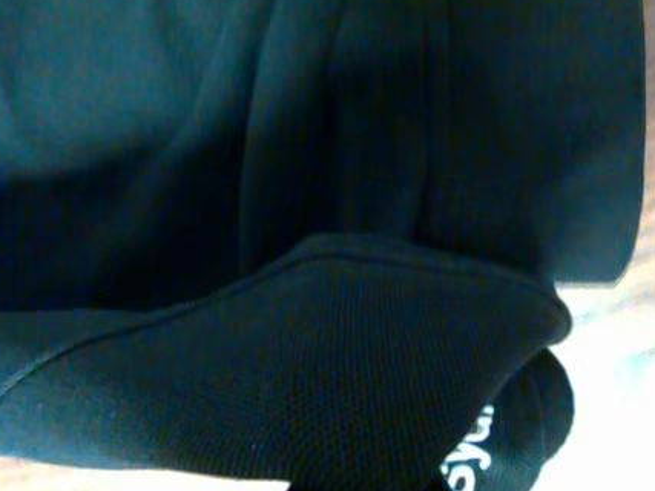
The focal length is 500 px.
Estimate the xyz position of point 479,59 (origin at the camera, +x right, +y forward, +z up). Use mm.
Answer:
(47, 151, 58)

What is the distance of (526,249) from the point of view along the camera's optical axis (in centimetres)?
15.9

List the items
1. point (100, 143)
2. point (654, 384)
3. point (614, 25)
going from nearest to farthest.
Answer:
point (614, 25) → point (654, 384) → point (100, 143)

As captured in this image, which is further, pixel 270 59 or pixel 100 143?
pixel 100 143

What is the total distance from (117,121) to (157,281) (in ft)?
0.21

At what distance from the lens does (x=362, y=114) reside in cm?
16.5

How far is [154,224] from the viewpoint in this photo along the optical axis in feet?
0.66

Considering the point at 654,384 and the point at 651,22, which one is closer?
the point at 651,22

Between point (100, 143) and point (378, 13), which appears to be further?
point (100, 143)

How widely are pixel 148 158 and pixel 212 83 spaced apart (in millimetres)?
40

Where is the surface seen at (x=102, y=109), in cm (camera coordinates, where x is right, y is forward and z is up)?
(-8.5, 19.5, 5.1)

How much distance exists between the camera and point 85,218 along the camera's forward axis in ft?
0.69

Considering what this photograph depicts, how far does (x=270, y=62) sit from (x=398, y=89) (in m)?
0.04

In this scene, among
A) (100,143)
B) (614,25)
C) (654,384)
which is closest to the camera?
(614,25)

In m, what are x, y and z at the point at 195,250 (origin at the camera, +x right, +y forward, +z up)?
(-0.052, 0.202, -0.002)

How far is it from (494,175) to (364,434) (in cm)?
10.5

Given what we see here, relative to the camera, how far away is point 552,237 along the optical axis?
6.22 inches

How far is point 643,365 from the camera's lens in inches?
6.61

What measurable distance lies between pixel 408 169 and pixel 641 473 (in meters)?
0.14

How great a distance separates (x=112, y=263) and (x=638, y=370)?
0.677ft

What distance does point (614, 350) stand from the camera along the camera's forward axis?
170 mm

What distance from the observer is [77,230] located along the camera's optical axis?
21.3 centimetres

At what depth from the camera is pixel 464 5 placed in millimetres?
149
